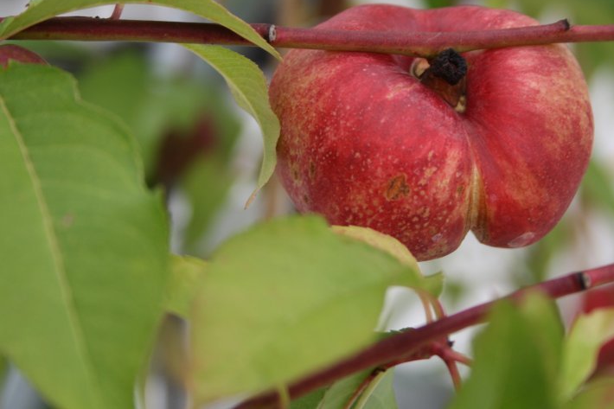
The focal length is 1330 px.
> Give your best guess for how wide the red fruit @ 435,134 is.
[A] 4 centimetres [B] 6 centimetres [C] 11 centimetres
[B]
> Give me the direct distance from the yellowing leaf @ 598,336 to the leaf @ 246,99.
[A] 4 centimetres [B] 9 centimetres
[B]
